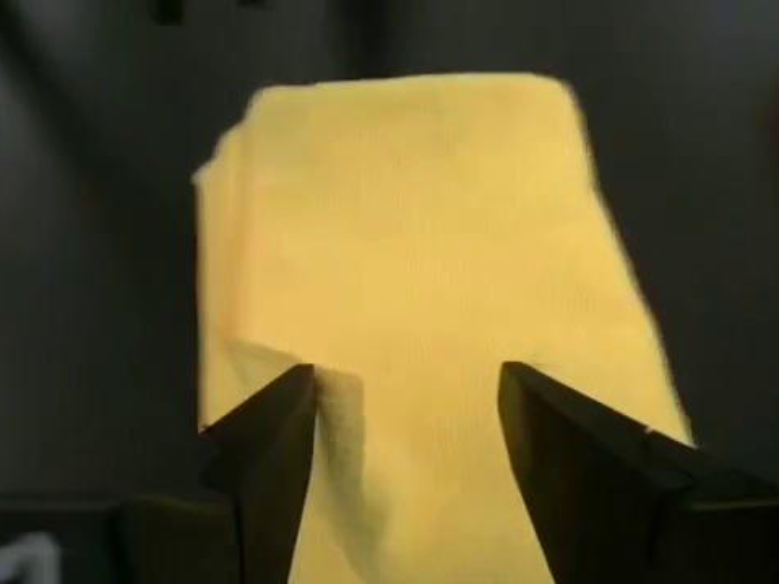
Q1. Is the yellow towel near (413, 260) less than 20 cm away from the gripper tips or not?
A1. Yes

